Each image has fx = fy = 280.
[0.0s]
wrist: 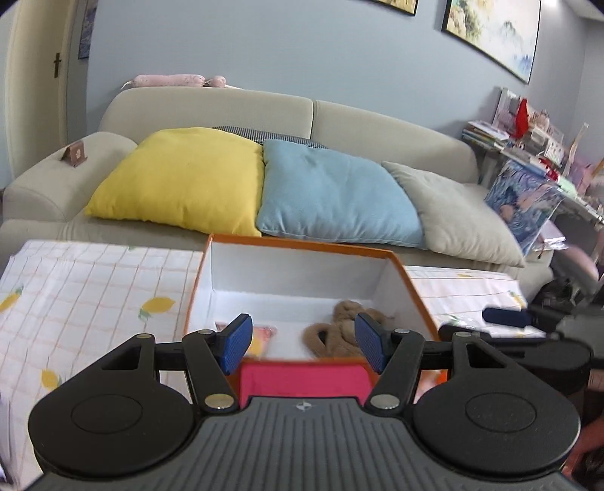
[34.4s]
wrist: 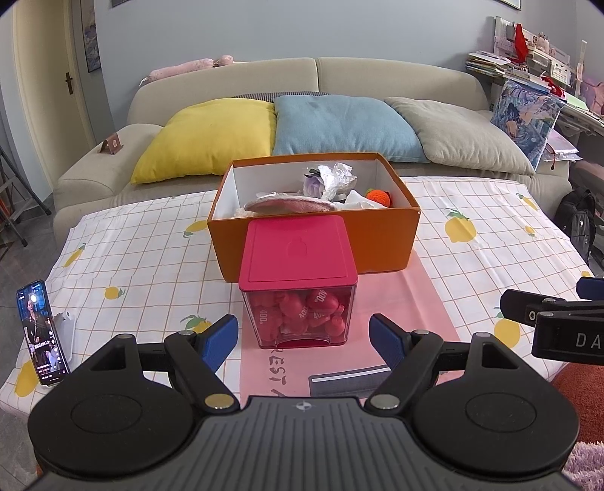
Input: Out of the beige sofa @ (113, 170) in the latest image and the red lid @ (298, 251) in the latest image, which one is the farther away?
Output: the beige sofa
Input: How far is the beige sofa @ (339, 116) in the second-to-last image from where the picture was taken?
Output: around 113.6 centimeters
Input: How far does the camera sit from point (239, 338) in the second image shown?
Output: around 35.0 centimeters
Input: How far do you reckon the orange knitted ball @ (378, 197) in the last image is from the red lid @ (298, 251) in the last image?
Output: around 20.6 centimeters
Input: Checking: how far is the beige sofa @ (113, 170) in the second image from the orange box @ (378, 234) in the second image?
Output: around 87.3 centimeters
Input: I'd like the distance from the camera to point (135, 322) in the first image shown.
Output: around 35.9 centimeters
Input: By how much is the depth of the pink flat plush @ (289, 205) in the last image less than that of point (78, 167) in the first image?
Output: 29.8 centimeters
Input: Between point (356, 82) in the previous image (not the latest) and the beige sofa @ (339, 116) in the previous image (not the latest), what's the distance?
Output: around 26.1 centimeters
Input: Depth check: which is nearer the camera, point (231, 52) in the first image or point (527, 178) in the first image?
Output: point (527, 178) in the first image
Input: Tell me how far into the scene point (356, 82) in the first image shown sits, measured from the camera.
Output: around 118.8 centimeters
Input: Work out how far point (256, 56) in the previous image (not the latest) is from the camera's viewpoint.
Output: around 106.5 centimeters
